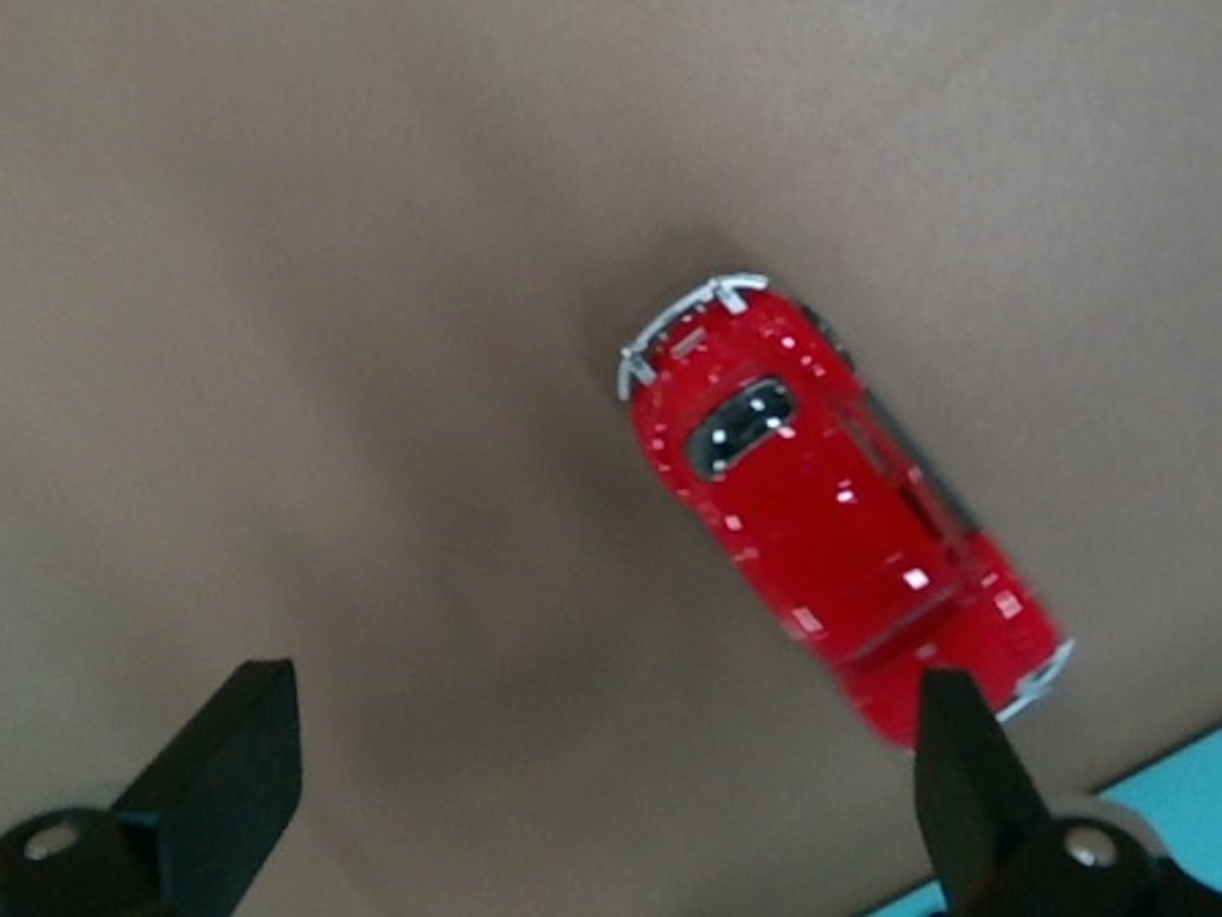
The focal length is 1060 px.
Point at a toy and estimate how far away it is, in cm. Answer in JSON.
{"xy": [763, 428], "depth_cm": 20.5}
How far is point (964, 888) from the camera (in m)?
0.12
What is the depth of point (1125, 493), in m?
0.23
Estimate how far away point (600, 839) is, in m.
0.26
